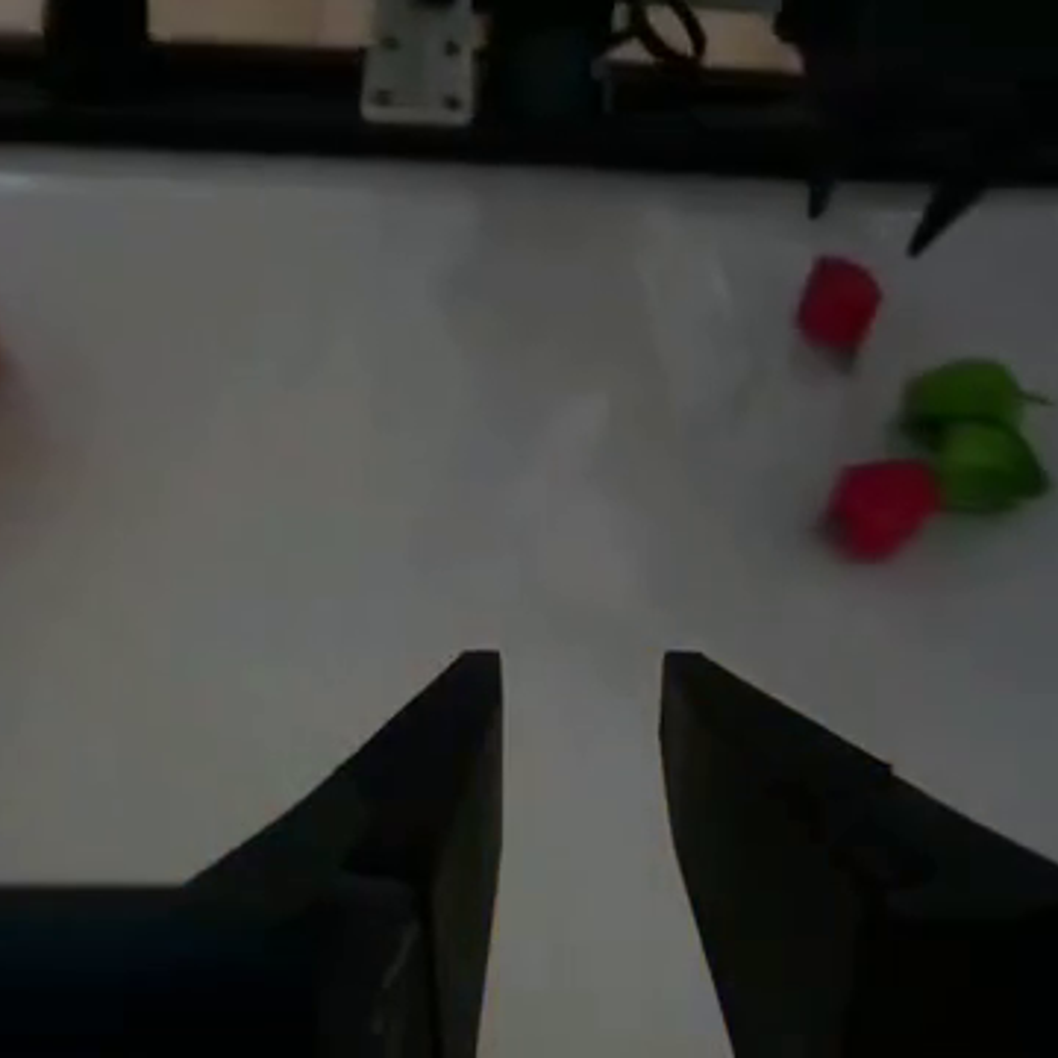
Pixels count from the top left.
Prompt: To get the small red pepper located at (x=889, y=498) more centred, should the arm rotate the camera a bit right?
Response: Yes

Prompt: To set a cup down right next to the small red pepper located at (x=889, y=498), which side of the image should it go on, left or right?
Response: Right

